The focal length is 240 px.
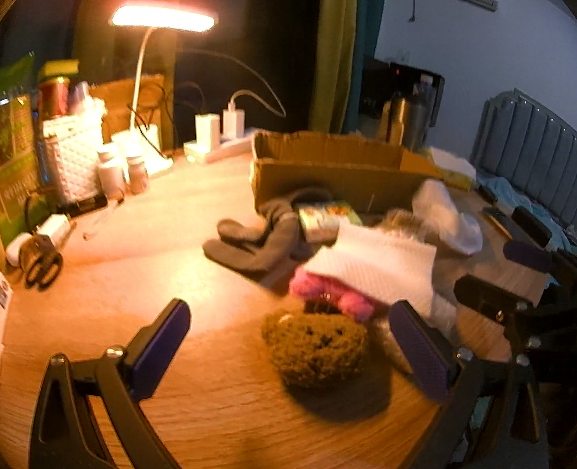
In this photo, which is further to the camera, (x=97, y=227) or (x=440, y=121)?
(x=440, y=121)

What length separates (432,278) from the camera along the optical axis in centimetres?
22.0

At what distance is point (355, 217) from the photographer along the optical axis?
0.253m

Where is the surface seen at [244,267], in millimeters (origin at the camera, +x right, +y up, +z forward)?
(-39, -29, 206)

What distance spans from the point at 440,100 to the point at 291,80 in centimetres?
145.8

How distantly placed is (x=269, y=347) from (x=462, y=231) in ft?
0.833

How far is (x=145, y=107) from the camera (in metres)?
0.344

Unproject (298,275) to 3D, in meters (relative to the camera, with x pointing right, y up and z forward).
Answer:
(0.007, -0.030, 0.177)

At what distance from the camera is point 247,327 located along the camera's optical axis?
0.166m

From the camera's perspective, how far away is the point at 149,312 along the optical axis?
16.1 centimetres

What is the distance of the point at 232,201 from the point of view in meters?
0.306

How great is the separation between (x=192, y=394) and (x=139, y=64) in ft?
1.459

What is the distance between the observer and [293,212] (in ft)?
0.831

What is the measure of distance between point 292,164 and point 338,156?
15.8 centimetres

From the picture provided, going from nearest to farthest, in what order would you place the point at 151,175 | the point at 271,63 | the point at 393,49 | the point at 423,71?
the point at 151,175 → the point at 271,63 → the point at 423,71 → the point at 393,49

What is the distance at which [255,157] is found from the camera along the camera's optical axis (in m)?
0.253

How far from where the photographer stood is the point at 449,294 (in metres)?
0.201

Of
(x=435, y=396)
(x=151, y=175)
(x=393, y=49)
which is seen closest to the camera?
(x=435, y=396)

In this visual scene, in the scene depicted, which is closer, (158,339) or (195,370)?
(158,339)

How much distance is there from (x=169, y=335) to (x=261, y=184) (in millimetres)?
202

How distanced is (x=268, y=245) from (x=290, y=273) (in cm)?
3.2

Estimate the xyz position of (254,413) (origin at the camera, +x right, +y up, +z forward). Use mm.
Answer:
(-20, -109, 115)

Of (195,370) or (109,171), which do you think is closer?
(195,370)
